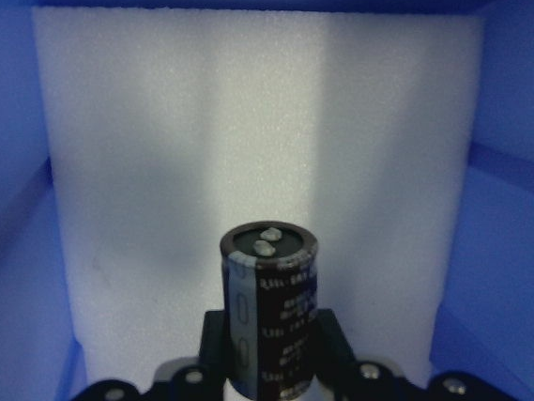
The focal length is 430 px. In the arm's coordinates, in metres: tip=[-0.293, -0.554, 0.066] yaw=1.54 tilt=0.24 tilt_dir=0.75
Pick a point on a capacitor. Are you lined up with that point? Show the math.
Capacitor: pixel (267, 255)
Where the gripper would land: (268, 336)
Error right in the picture ≈ -0.004 m
Error up in the picture ≈ 0.039 m
Picture right, in the arm's axes = (cos(yaw), sin(yaw)) = (cos(1.54), sin(1.54)) = (0.031, 1.000)
Picture up, in the arm's axes = (-sin(yaw), cos(yaw)) = (-1.000, 0.031)
Move = error right × picture right + error up × picture up = -0.004 × (0.031, 1.000) + 0.039 × (-1.000, 0.031) = (-0.039, -0.003) m
New position = tip + move = (-0.293, -0.554) + (-0.039, -0.003) = (-0.332, -0.557) m
Distance to move = √((-0.039)² + (-0.003)²) = 0.039 m
Lined up (within 0.02 m)? 0.039 ≥ 0.02, so no
